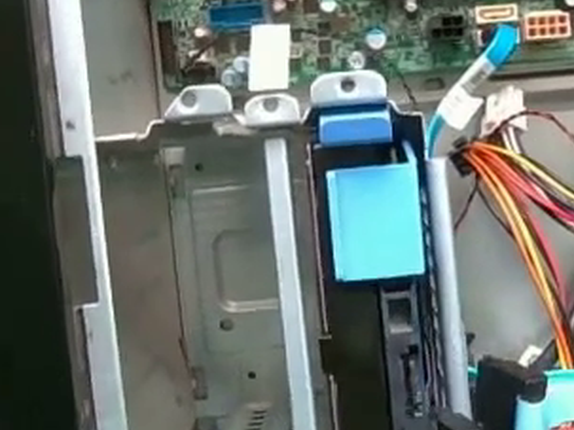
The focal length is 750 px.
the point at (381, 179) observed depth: 6.8 inches
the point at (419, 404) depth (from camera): 7.2 inches
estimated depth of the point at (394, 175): 6.8 inches
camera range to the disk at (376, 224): 6.8 inches
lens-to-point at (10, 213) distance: 6.5 inches
